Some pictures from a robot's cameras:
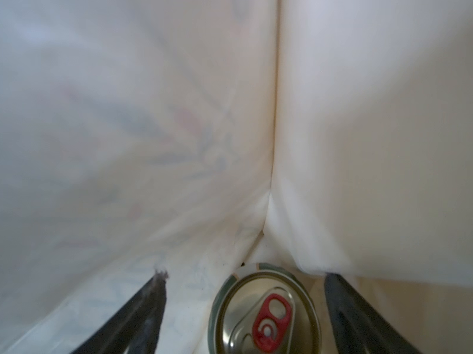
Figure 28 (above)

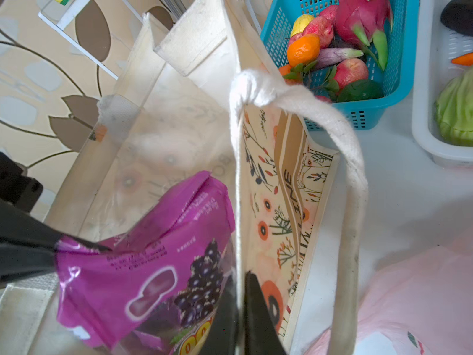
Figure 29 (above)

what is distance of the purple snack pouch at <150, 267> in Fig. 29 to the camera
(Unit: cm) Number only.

14.6

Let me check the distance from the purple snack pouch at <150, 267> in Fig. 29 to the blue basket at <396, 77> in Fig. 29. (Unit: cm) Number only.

34.8

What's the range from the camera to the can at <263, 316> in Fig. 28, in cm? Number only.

10.5

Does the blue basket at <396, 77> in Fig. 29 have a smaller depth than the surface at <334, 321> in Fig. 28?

No.

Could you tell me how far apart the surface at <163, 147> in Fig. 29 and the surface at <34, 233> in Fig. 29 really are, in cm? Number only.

15.6

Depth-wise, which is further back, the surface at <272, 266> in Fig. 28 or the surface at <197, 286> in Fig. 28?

surface at <197, 286> in Fig. 28

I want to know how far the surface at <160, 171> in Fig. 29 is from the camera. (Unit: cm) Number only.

26.5

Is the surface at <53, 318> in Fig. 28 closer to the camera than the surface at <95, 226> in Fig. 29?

Yes.

